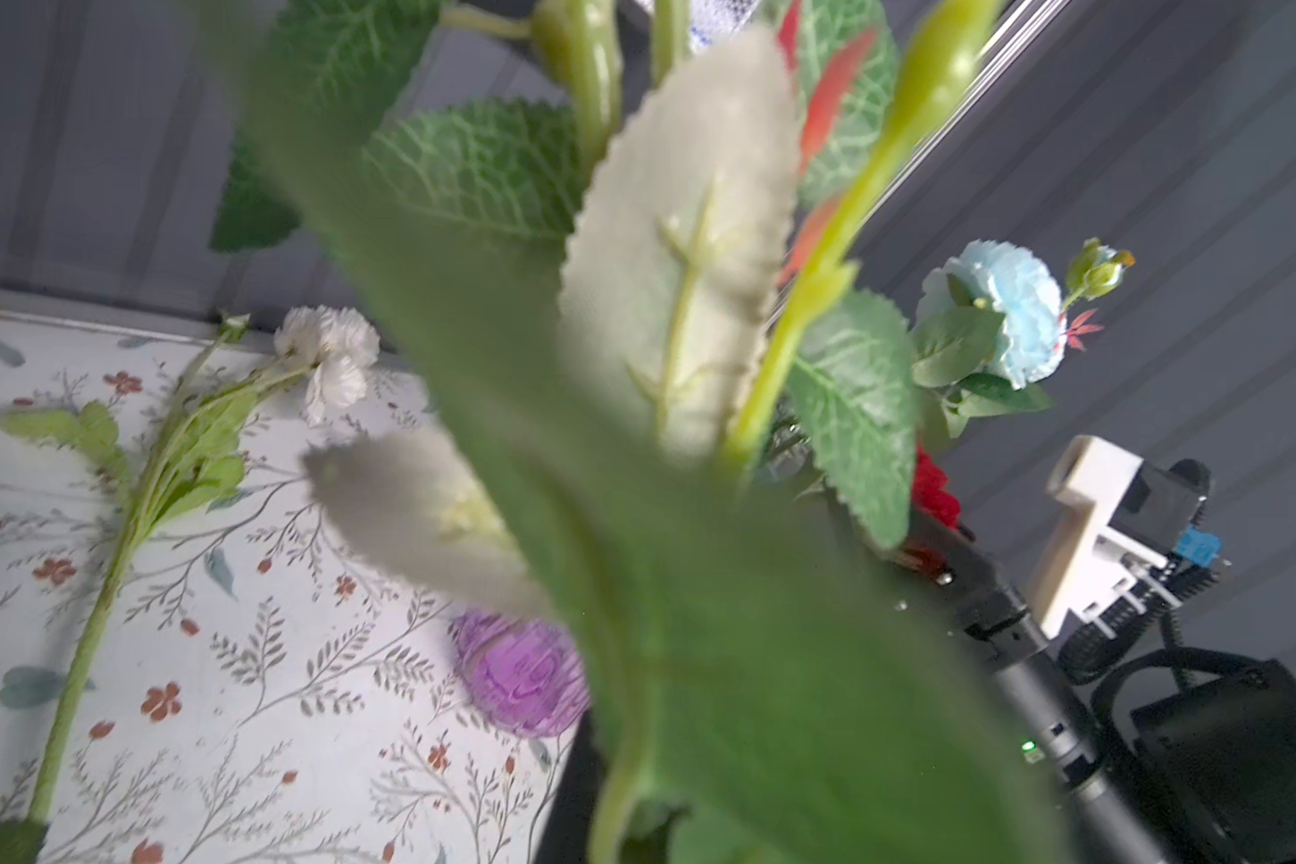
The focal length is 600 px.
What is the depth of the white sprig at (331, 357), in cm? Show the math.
Physical size ≈ 8.1 cm
Edges: (306, 307), (355, 404)
Size in the image = √((355 - 306)² + (404 - 307)²) = 109 px
Distance from the camera = focal length × physical size / size in the image = 600 × 8.1 / 109 = 44.6 cm
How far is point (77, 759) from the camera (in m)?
0.259
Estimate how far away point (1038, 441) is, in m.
0.624
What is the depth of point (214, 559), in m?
0.346
